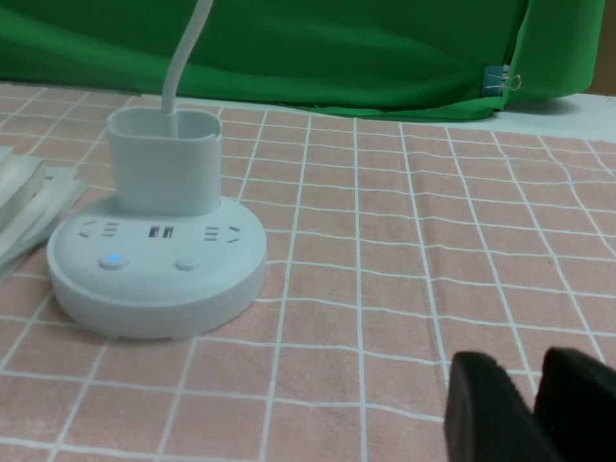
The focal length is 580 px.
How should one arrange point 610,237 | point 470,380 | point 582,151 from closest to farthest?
point 470,380, point 610,237, point 582,151

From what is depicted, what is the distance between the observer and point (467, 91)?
2.217 ft

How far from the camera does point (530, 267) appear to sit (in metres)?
0.432

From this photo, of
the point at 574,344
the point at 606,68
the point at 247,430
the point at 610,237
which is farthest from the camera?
the point at 606,68

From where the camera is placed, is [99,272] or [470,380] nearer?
[470,380]

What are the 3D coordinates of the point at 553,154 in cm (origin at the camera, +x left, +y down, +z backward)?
(-25.5, -8.0, -61.0)

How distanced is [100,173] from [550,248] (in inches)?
14.81

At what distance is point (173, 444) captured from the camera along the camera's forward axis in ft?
0.911

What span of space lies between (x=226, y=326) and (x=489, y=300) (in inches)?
7.00

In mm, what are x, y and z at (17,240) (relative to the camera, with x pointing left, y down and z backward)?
(196, 6, -393)

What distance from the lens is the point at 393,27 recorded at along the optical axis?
636 mm

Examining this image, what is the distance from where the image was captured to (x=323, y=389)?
314 mm

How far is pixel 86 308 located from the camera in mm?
326

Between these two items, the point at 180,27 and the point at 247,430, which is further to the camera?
the point at 180,27

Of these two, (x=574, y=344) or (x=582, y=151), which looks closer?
(x=574, y=344)

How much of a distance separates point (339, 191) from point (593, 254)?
8.18 inches

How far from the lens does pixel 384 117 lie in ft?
2.187

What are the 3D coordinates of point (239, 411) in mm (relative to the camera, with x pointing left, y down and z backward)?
(35, 93, -297)

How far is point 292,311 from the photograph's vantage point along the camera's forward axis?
365mm

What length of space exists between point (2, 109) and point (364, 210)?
0.384 m

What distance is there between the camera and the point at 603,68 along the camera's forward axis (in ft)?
2.490

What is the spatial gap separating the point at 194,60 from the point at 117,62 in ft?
0.270

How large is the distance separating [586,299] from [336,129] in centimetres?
31.6
